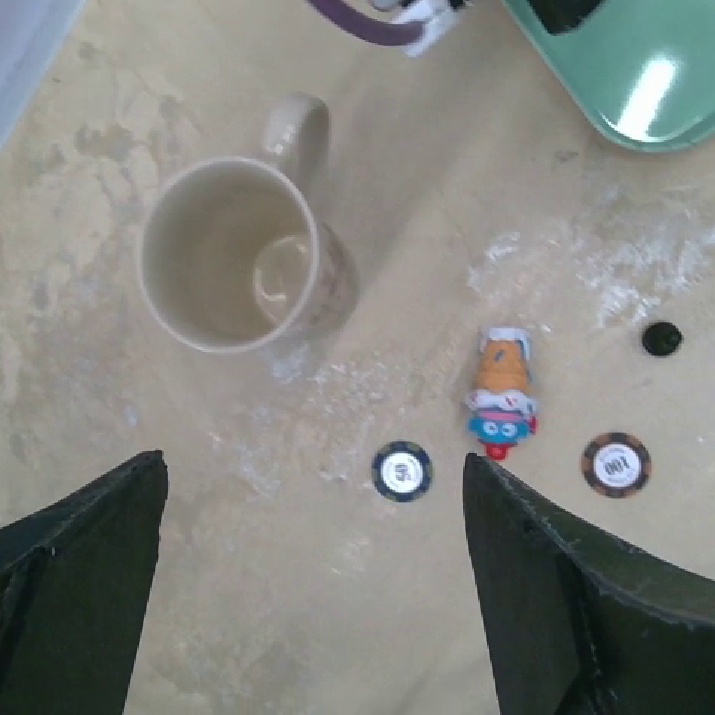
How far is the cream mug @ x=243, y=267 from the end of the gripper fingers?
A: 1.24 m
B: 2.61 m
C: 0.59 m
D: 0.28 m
D

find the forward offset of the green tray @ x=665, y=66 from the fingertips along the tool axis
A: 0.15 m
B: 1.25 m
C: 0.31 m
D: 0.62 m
C

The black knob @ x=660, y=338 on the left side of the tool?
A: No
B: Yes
A

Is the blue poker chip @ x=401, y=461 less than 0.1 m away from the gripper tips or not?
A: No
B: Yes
A

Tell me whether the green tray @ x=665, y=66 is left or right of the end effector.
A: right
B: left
A

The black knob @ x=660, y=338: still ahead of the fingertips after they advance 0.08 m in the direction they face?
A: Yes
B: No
A

